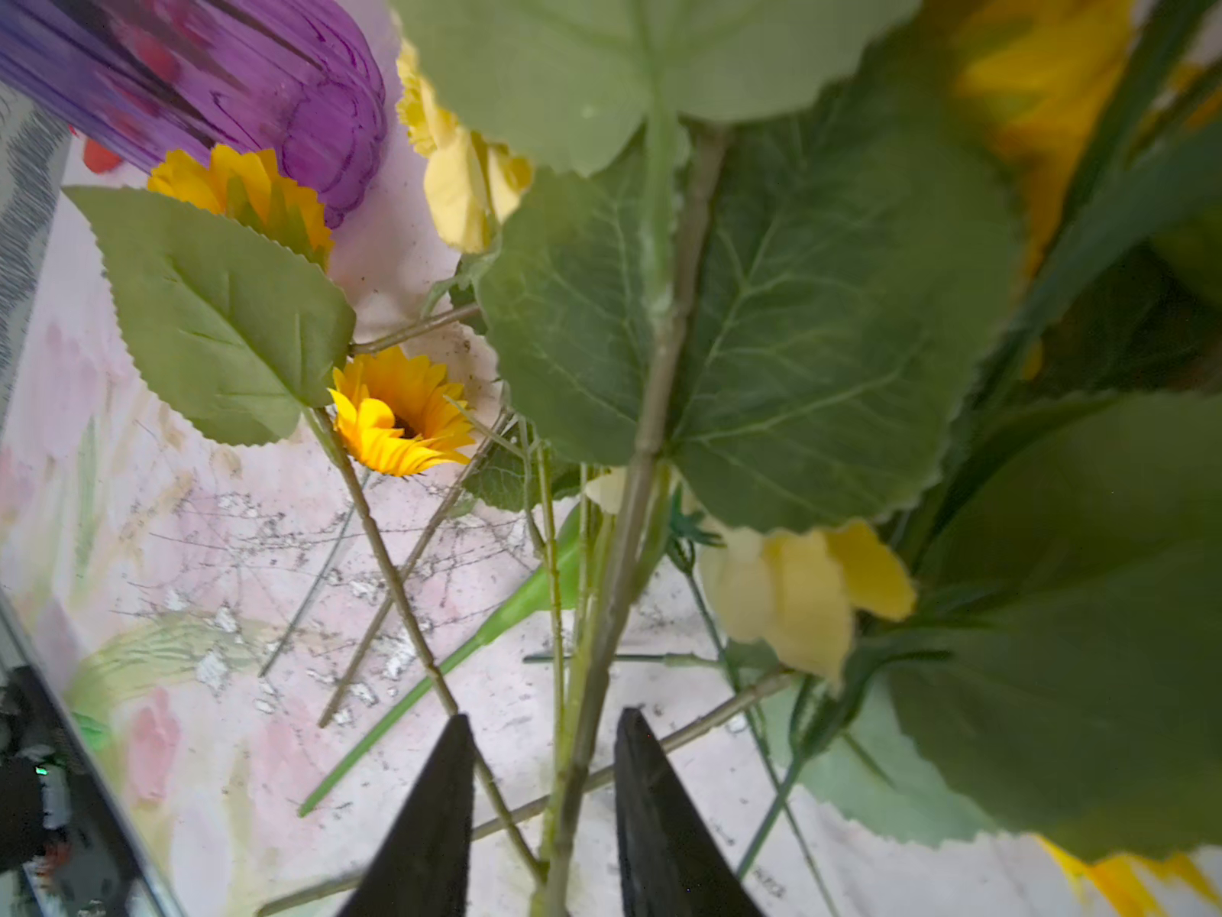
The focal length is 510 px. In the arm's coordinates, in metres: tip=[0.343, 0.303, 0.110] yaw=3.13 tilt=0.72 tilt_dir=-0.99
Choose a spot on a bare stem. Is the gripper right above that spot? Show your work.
Bare stem: at (444, 510)
Going straight down, the gripper lands at: (658, 635)
Error right in the image: about -0.091 m
Error up in the image: about 0.040 m
Image right, in the arm's axes = (cos(yaw), sin(yaw)) = (cos(3.13), sin(3.13)) = (-1.000, 0.012)
Image up, in the arm's axes = (-sin(yaw), cos(yaw)) = (-0.012, -1.000)
Move = error right * image right + error up * image up = -0.091 * (-1.000, 0.012) + 0.040 * (-0.012, -1.000) = (0.091, -0.041) m
Goal = tip + move = (0.343, 0.303) + (0.091, -0.041) = (0.434, 0.262) m
Length of the move = sqrt(0.091^2 + (-0.041)^2) = 0.100 m
Lined up (within 0.02 m)? 0.100 >= 0.02, so no
